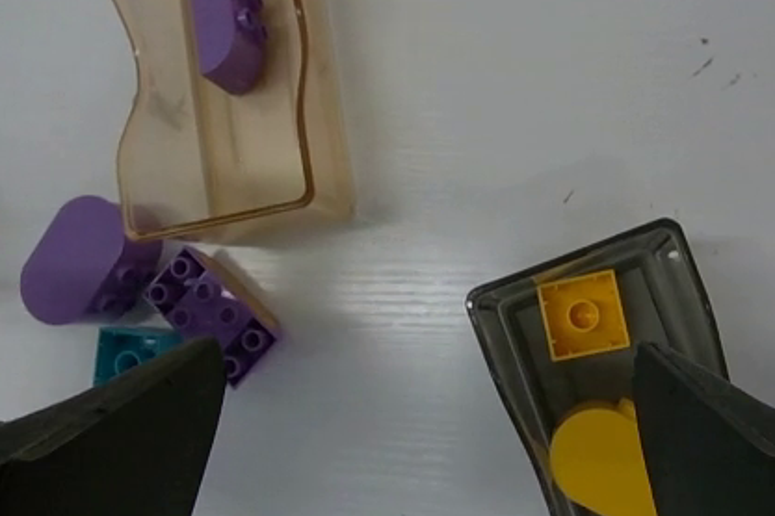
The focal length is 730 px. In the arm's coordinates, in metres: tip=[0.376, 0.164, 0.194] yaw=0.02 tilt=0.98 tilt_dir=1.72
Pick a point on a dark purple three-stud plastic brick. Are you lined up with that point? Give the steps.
Dark purple three-stud plastic brick: pixel (223, 0)
Where the gripper would land if it went straight down: (519, 345)
Offset right in the picture: about -0.125 m
Offset up in the picture: about 0.150 m
Picture right, in the arm's axes = (cos(yaw), sin(yaw)) = (cos(0.02), sin(0.02)) = (1.000, 0.020)
Picture up, in the arm's axes = (-sin(yaw), cos(yaw)) = (-0.020, 1.000)
Move = offset right * picture right + offset up * picture up = -0.125 * (1.000, 0.020) + 0.150 * (-0.020, 1.000) = (-0.128, 0.147) m
Goal = tip + move = (0.376, 0.164) + (-0.128, 0.147) = (0.248, 0.311) m
Length of the move = sqrt((-0.128)^2 + 0.147^2) = 0.195 m
Lined up (within 0.02 m)? 0.195 >= 0.02, so no
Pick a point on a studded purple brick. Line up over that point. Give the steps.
Studded purple brick: pixel (88, 270)
Where the gripper would land if it went straight down: (519, 345)
Offset right in the picture: about -0.189 m
Offset up in the picture: about 0.032 m
Picture right, in the arm's axes = (cos(yaw), sin(yaw)) = (cos(0.02), sin(0.02)) = (1.000, 0.020)
Picture up, in the arm's axes = (-sin(yaw), cos(yaw)) = (-0.020, 1.000)
Move = offset right * picture right + offset up * picture up = -0.189 * (1.000, 0.020) + 0.032 * (-0.020, 1.000) = (-0.190, 0.028) m
Goal = tip + move = (0.376, 0.164) + (-0.190, 0.028) = (0.186, 0.192) m
Length of the move = sqrt((-0.190)^2 + 0.028^2) = 0.192 m
Lined up before moving (within 0.02 m)? 0.192 >= 0.02, so no
